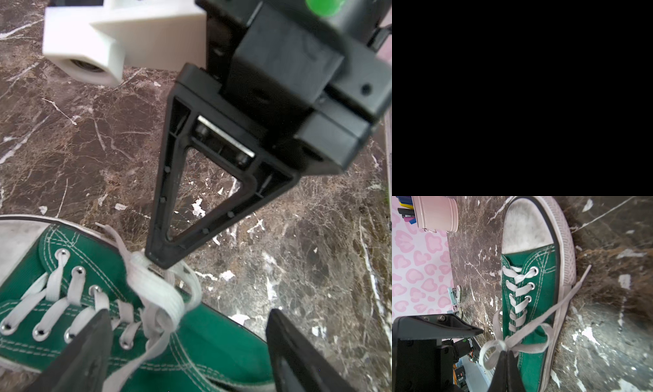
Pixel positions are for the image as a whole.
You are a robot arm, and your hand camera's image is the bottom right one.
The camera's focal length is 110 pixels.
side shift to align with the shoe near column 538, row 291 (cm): right: 3.7
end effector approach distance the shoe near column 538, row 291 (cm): 4.8
